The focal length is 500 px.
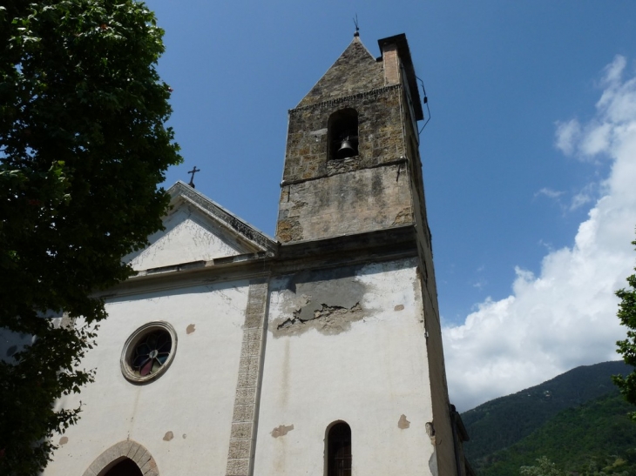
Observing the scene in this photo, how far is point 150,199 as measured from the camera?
21.0 ft

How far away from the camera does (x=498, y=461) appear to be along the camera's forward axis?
6431cm

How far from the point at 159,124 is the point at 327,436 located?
16.7 ft

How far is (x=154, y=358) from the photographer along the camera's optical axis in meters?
9.52

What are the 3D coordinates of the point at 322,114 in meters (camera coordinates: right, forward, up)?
(0.12, 12.27, 3.03)

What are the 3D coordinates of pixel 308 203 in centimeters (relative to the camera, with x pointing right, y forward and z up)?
(-19, 1058, 74)

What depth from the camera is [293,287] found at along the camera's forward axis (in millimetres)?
9352

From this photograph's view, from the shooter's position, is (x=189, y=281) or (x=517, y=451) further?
(x=517, y=451)

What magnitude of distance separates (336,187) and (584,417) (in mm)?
69406

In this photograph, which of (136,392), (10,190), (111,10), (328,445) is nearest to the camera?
(10,190)

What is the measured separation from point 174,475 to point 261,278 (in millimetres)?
3639

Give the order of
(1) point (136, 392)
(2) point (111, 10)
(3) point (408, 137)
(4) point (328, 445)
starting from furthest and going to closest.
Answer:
(3) point (408, 137) → (1) point (136, 392) → (4) point (328, 445) → (2) point (111, 10)

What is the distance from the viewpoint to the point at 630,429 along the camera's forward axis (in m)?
56.8

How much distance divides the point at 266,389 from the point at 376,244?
3194mm

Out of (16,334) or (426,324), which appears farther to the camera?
(16,334)

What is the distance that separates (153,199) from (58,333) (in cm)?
198

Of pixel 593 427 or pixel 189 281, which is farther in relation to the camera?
pixel 593 427

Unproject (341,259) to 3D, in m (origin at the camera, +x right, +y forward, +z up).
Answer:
(0.45, 9.34, -0.41)

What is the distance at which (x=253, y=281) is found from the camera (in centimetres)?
970

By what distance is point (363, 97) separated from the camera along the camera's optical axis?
1210 centimetres

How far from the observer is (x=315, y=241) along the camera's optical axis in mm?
9562

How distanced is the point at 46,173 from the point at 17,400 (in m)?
2.41

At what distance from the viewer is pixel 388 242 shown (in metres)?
9.13
